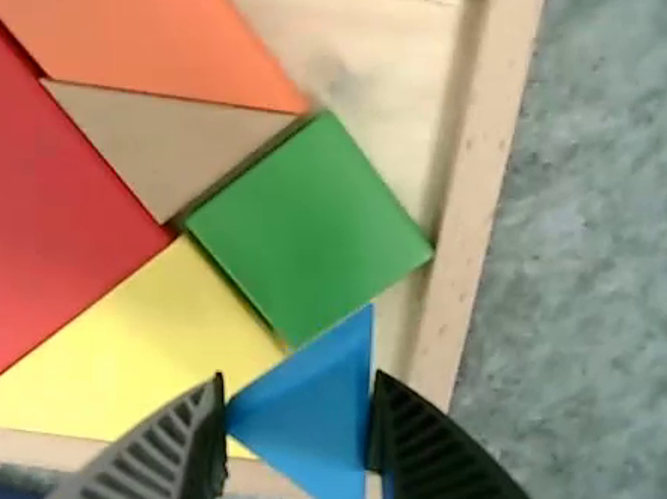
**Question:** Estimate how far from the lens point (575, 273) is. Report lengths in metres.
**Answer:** The camera is 0.139 metres from point (575, 273).

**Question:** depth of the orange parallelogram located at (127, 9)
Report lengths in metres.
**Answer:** Close to 0.110 metres.

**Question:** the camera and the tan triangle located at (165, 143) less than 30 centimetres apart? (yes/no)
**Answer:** Yes.

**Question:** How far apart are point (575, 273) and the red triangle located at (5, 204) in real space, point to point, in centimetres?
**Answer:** Just about 11.0 centimetres.

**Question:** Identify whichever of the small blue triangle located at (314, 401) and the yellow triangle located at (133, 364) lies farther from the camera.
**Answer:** The yellow triangle, I'd say.

